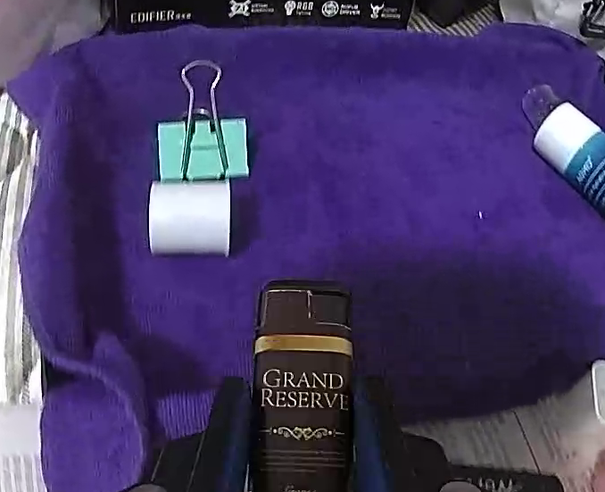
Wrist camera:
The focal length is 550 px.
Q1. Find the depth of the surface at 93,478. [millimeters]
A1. Approximately 132 mm.

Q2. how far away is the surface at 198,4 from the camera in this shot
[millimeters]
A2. Approximately 325 mm.

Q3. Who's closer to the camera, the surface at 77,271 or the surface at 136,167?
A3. The surface at 77,271.

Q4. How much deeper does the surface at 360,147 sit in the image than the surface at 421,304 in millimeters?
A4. Approximately 57 mm.

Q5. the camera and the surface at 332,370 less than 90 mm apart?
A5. Nope.

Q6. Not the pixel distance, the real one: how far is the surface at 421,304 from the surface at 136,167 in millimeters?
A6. Approximately 143 mm.

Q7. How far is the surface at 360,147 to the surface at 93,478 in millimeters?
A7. Approximately 206 mm.

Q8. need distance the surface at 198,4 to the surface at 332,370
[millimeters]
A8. Approximately 285 mm.

